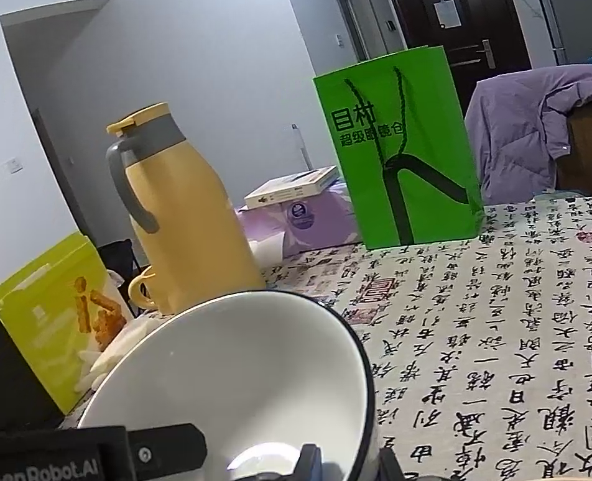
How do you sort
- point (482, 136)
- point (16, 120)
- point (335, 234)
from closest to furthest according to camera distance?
point (335, 234)
point (482, 136)
point (16, 120)

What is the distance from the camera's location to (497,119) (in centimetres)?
116.9

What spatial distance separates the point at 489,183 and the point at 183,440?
122.8 centimetres

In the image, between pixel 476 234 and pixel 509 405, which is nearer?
pixel 509 405

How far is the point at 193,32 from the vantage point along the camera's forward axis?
3.099 metres

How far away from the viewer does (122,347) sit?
1.996ft

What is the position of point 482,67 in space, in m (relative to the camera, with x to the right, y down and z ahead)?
(1.861, -1.927, 4.386)

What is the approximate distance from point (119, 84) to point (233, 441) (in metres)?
3.981

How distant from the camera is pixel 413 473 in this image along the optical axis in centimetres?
28.5

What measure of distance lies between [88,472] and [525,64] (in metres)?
5.066

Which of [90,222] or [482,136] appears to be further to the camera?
[90,222]

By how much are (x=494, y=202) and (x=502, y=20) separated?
12.990 feet

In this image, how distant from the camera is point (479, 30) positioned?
13.895ft

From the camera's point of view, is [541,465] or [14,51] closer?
[541,465]

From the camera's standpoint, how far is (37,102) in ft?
13.270

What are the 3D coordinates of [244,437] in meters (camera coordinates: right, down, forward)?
(-0.021, 0.075, 0.167)

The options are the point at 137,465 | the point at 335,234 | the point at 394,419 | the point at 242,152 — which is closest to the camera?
the point at 137,465

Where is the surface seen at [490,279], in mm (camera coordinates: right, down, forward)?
(221, 39, 498)

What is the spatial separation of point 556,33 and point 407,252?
9.104 ft

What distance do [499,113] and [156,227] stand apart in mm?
988

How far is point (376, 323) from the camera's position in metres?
0.498

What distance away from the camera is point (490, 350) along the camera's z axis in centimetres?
38.1

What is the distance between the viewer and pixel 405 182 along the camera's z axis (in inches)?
25.41
